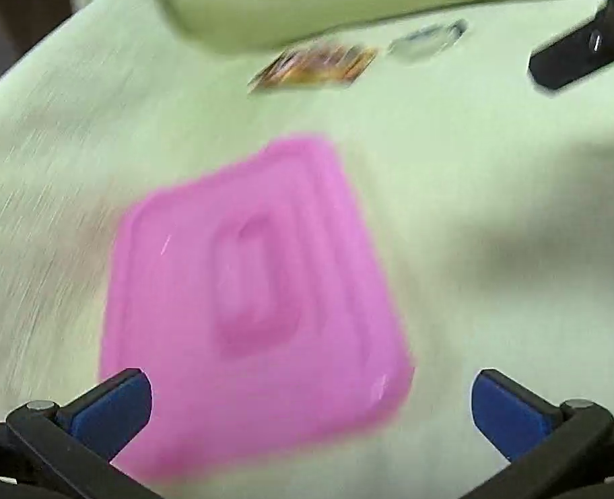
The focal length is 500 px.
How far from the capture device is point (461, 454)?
20.8 centimetres

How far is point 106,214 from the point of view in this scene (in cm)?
36.1

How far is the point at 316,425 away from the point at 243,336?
6.9 cm

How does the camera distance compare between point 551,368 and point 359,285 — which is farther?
point 359,285

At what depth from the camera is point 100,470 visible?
7.2 centimetres

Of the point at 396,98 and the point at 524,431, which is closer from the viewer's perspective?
the point at 524,431

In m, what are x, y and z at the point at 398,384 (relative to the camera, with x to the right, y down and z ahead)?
(0.044, 0.065, 0.233)

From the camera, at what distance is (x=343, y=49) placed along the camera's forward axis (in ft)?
1.693

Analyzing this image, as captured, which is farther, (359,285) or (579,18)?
(579,18)

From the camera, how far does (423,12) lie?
0.575m

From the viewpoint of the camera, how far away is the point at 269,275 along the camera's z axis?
29.9 centimetres

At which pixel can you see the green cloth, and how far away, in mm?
(548, 236), 262 mm

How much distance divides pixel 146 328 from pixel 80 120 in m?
0.190

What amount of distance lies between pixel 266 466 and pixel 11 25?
7.464 ft

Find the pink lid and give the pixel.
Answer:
(255, 300)

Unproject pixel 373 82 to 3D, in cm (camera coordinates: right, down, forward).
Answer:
(6.3, -15.8, 45.2)

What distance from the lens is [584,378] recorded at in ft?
0.655

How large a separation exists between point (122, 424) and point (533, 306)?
0.664ft

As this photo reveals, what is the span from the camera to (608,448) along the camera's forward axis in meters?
0.078
